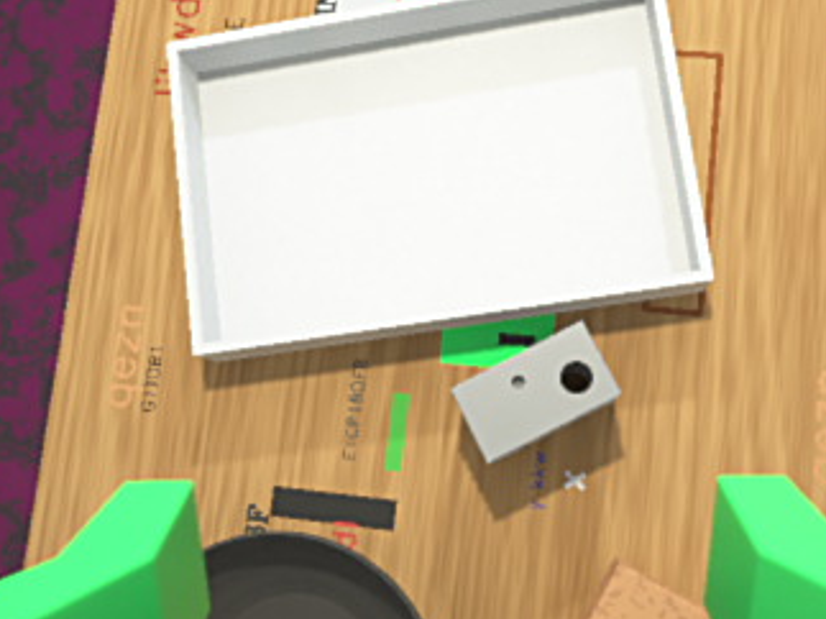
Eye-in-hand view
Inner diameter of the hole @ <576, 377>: 0.5 inches
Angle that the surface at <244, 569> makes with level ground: 36 degrees
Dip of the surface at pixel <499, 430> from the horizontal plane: 0 degrees
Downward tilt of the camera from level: 77 degrees
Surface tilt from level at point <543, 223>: 0 degrees
